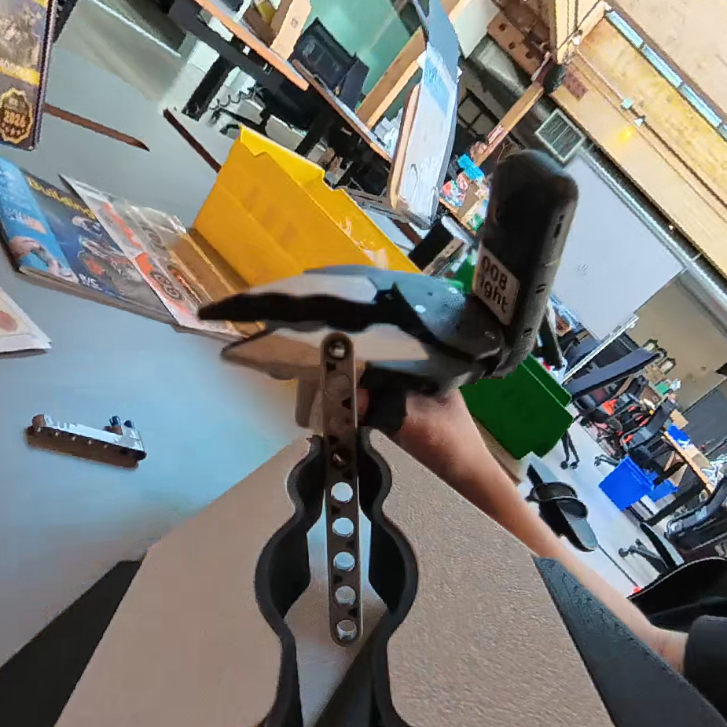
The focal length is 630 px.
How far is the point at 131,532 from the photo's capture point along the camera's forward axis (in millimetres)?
272

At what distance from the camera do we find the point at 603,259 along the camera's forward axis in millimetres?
3970

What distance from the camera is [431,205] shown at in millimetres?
1673

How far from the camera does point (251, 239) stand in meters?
0.637

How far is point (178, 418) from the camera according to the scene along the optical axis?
372mm

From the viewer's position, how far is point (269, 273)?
636mm

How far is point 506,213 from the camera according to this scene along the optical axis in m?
0.343

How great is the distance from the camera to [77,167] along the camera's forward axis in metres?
0.561
